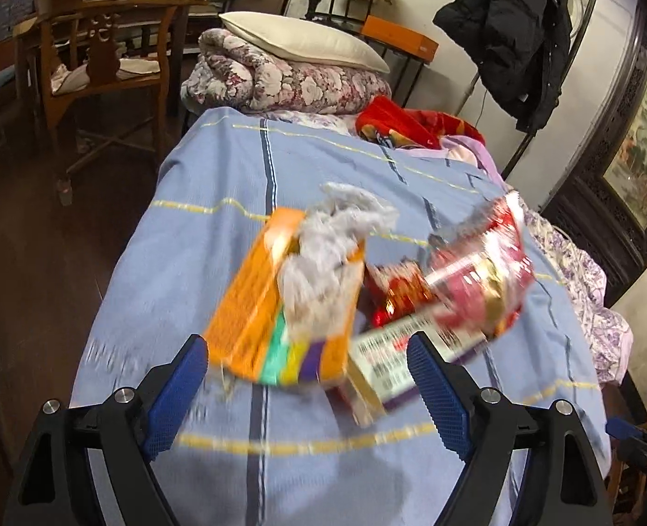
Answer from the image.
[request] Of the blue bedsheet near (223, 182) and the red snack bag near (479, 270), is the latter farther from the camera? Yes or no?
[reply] no
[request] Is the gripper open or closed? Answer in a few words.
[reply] It is open.
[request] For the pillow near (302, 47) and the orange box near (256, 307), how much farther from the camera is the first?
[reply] 60.0 cm
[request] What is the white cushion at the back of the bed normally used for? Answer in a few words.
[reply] resting the head
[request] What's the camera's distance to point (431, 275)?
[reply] 13.5 cm
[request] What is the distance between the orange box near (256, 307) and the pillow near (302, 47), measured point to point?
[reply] 94.0 cm
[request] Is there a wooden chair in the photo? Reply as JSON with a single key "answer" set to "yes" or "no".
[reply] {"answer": "yes"}
